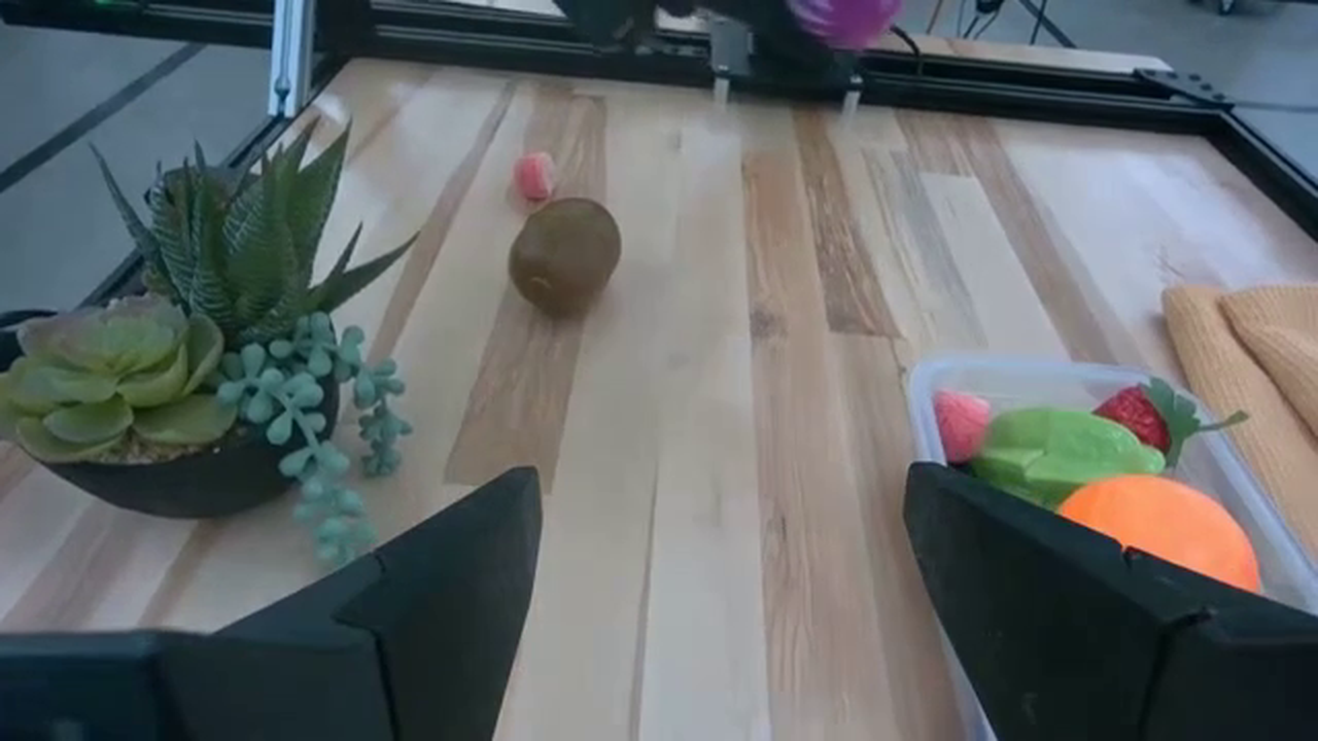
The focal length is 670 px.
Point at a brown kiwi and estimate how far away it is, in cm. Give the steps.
Location: (565, 252)
Endpoints: (534, 306), (596, 202)
Size in the image = sqrt((596 - 534)^2 + (306 - 202)^2) = 121 px
Actual size ≈ 6.4 cm
Distance from the camera = focal length * actual size / size in the image = 670 * 6.4 / 121 = 35.4 cm
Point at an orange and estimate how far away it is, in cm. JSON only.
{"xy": [1154, 527], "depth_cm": 19.6}
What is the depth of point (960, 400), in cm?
26.6
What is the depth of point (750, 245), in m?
0.411
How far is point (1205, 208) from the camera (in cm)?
48.4
